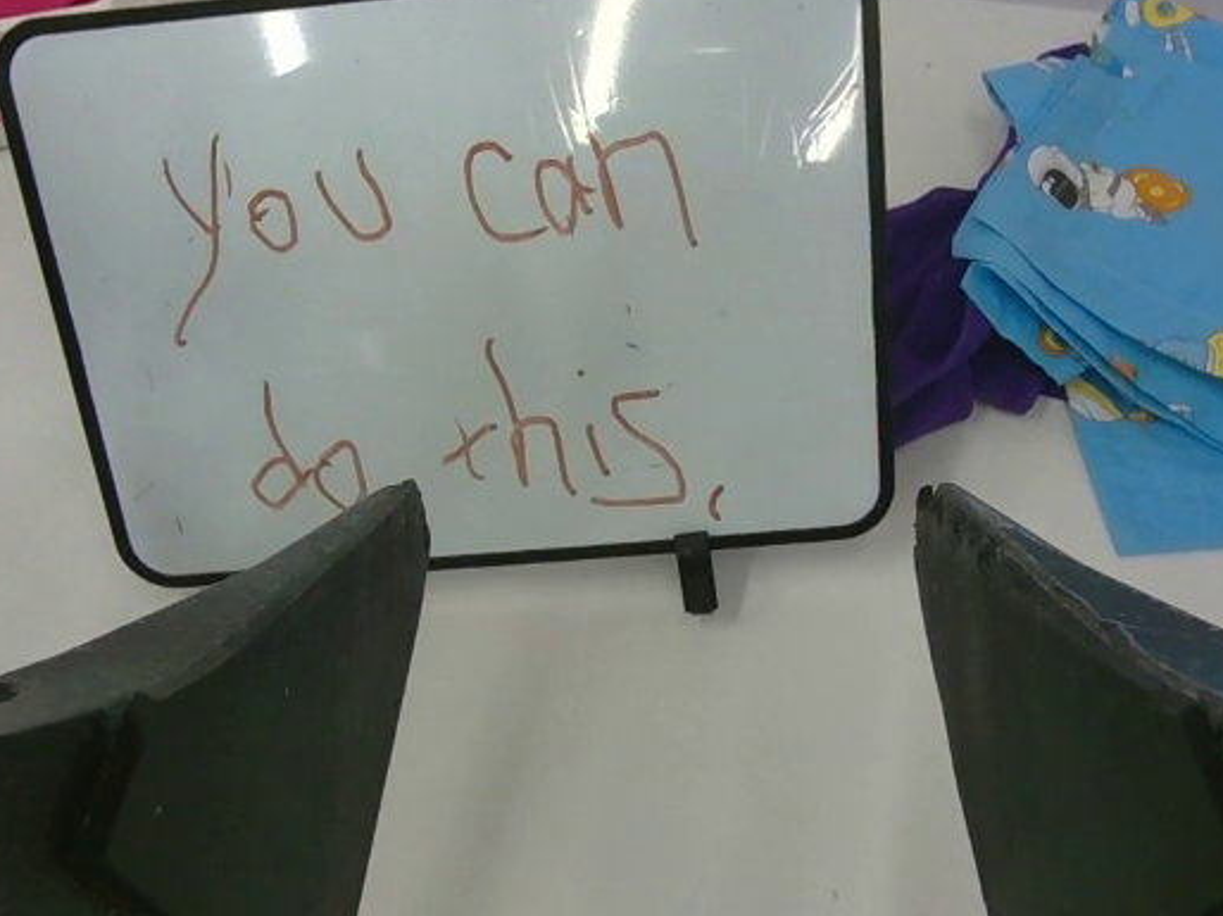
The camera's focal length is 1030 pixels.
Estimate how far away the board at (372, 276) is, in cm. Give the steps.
True size ≈ 29.6 cm
Edge pixels: (52, 303), (880, 234)
Size in pixels = √((880 - 52)² + (303 - 234)²) = 831 px
Distance from the camera = focal length · true size / size in pixels = 1030 · 29.6 / 831 = 36.7 cm
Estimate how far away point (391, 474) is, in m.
0.38
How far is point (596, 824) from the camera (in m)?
0.36
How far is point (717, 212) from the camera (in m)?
0.35
